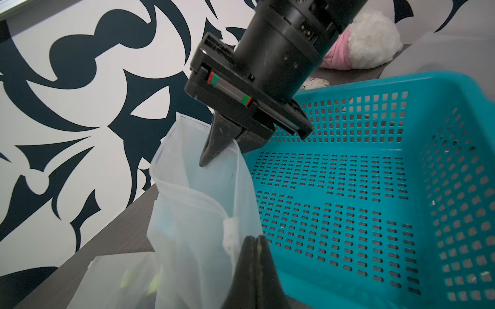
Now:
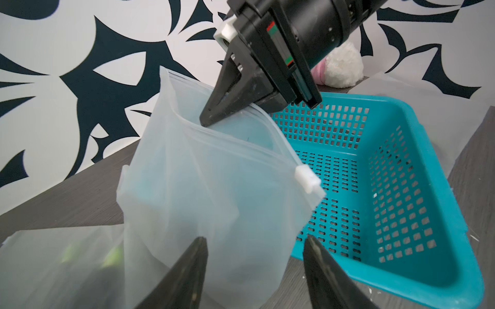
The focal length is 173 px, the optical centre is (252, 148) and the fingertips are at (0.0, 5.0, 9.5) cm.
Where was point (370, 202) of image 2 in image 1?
[426, 212]
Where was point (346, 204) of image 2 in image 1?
[392, 217]
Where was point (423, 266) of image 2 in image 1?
out of view
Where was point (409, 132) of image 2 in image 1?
[470, 113]
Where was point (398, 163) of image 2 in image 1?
[458, 151]
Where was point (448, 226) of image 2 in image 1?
out of view
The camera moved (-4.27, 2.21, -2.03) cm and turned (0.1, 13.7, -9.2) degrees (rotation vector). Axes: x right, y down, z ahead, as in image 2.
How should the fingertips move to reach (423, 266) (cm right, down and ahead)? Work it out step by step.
Same point in image 1: out of view, so can't triangulate
Estimated depth ≈ 15.6 cm
Right of the camera ≈ 15.5 cm
Down from the camera ≈ 10.0 cm
Offset = (right, down, depth) - fingertips = (15.5, 10.0, 15.6) - (0.0, 5.0, 9.5) = (15.5, 5.0, 6.1) cm
Would closing now pinch that exact spot? no
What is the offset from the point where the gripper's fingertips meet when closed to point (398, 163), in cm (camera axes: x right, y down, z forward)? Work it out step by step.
Same point in image 1: (458, 151)
Lens distortion: small
With the camera's turn undone = (458, 151) rotated by (-0.1, -13.7, 9.2) degrees = (377, 174)
Disparity in x = 377 - 398 = -21 px
Pixels from centre = 377 - 252 = 125 px
Depth = (focal length · move right - pixels from centre · move ahead) / disparity = (173 · (-4.27) - 125 · (-2.03)) / (-21) = (-738.71 - (-253.75)) / (-21) = -484.96 / (-21) = 23.1 cm
Right of the camera = (x - centre x) · depth / focal length = (398 - 252) · 23.1 / 173 = 19.5 cm
Down from the camera = (y - centre y) · depth / focal length = (163 - 148) · 23.1 / 173 = 2.0 cm
Offset = (right, down, depth) - fingertips = (19.5, 2.0, 23.1) - (0.0, 5.0, 9.5) = (19.5, -3.0, 13.6) cm
Would closing now pinch that exact spot? no
